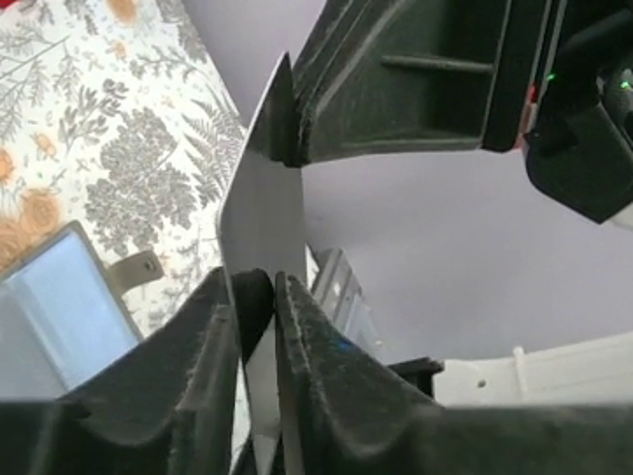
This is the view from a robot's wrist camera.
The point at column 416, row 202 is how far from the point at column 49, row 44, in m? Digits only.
0.453
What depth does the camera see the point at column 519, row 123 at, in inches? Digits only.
8.2
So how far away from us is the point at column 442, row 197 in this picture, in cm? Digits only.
78.3
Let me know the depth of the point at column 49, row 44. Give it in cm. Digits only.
46.9
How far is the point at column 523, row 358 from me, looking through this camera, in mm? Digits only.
527
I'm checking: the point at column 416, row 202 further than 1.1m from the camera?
no
